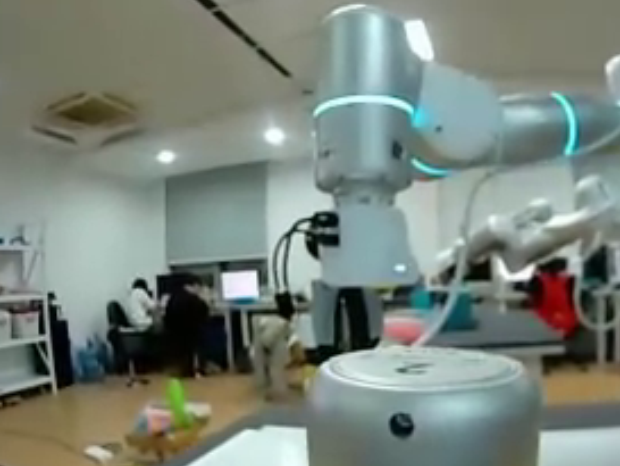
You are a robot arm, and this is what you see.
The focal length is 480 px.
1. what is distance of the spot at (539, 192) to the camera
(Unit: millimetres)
4606 mm
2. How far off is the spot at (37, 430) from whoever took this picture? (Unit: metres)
2.999 m
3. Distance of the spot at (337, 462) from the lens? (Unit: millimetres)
85 mm
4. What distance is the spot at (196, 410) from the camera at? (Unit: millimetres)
2702 mm
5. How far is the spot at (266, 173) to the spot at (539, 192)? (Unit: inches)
118.9 in
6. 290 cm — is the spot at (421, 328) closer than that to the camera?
yes
